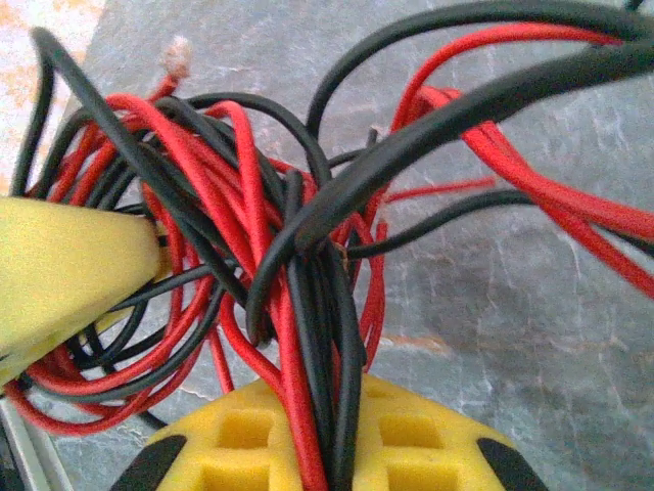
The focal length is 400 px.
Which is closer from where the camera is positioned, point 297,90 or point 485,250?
point 485,250

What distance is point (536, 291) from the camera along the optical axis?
127 mm

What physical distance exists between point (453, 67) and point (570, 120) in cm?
5.5

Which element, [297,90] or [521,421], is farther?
[297,90]

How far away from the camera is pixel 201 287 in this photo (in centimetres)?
9.5

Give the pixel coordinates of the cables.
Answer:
(255,235)

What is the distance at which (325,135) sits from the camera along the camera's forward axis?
0.666 ft

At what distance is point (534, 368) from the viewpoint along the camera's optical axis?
0.399 feet

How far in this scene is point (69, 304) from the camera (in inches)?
3.31

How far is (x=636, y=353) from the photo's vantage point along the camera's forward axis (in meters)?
0.108

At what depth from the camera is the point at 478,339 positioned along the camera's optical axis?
0.134m

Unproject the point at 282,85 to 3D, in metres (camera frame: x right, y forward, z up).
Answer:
(-0.029, 0.235, 0.093)

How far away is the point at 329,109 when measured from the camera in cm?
20.6

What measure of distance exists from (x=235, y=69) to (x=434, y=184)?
0.603 feet

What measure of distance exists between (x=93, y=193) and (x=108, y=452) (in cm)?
23.0

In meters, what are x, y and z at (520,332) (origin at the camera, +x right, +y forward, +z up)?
(0.060, 0.127, -0.029)

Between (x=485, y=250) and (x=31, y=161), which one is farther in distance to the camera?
(x=485, y=250)

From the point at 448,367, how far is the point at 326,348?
0.092 metres
